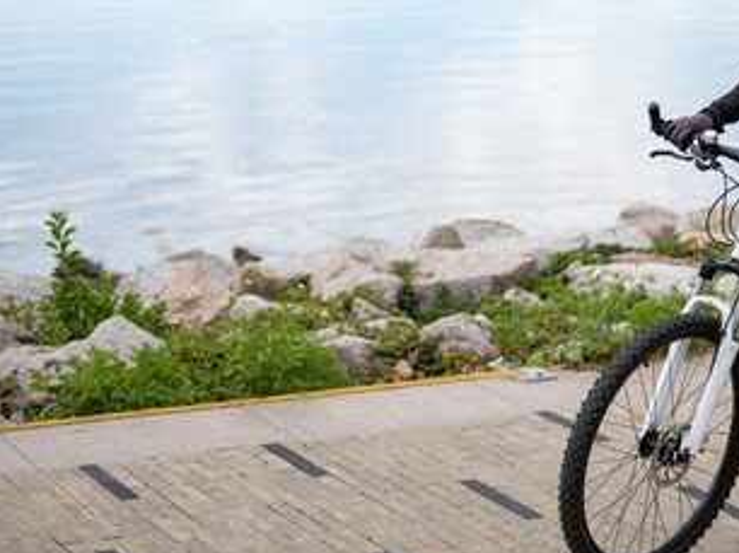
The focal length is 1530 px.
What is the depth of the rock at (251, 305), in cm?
812.5
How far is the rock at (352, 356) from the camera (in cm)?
688.7
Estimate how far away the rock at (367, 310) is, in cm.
800.0
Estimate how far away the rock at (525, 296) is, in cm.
839.8
